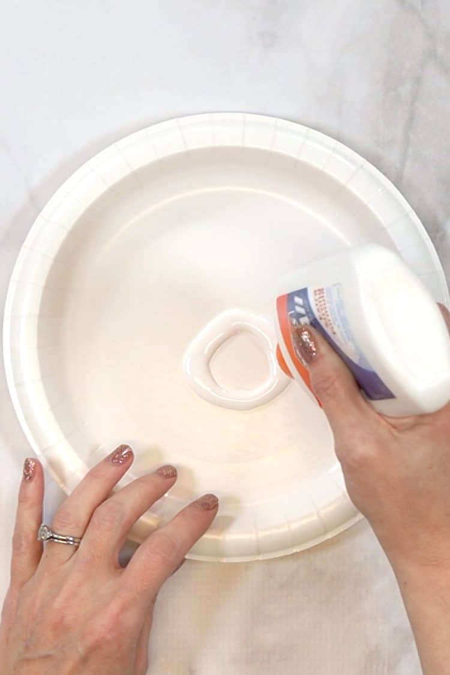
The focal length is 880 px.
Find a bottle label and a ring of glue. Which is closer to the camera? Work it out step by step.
Bottle label: at (333, 332), depth: about 36.0 cm
Ring of glue: at (212, 344), depth: about 45.5 cm
Comparison: 36.0 < 45.5
Closer: bottle label
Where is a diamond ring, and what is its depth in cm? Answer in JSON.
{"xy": [55, 536], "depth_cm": 43.3}
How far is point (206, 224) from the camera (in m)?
0.458
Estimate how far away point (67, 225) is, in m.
0.432
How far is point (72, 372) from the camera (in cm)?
45.1
